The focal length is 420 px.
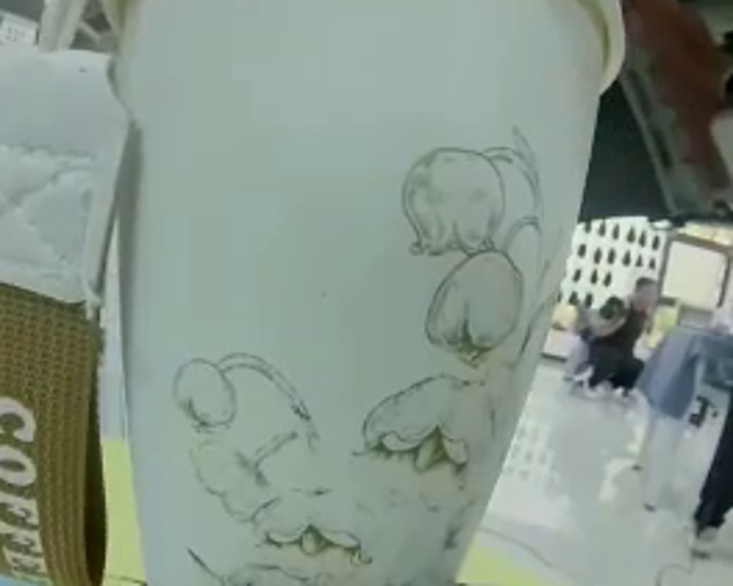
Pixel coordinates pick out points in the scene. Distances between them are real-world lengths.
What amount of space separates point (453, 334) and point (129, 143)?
0.184ft

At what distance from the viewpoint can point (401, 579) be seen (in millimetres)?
68

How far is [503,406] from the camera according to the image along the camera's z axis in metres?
0.07

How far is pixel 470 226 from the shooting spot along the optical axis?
0.191 ft

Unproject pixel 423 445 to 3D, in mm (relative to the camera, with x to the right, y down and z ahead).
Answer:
(9, 23, 63)

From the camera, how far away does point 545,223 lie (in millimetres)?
64

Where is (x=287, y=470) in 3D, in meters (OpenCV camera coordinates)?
(-0.012, 0.027, 0.060)

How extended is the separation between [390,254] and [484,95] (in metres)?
0.02

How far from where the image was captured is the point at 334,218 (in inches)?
2.12

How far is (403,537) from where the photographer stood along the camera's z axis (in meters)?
0.07

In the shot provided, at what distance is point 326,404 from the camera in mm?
58

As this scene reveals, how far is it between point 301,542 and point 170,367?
0.04 m

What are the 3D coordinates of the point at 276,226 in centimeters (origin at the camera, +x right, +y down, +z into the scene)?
(-1.1, -0.9, 5.4)

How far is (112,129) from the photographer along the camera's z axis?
0.181 ft

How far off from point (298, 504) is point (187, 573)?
0.110ft

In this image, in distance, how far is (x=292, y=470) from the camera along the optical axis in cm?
6.0

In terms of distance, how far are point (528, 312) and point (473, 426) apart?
2.0cm

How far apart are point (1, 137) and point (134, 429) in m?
0.06
